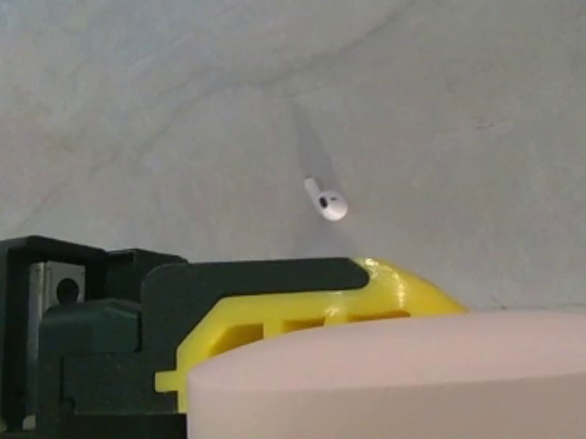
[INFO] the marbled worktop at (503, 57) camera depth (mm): 287
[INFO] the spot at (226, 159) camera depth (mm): 389
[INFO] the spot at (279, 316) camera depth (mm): 111
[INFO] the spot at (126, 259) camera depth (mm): 146
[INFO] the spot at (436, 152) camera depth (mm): 302
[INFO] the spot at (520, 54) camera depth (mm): 282
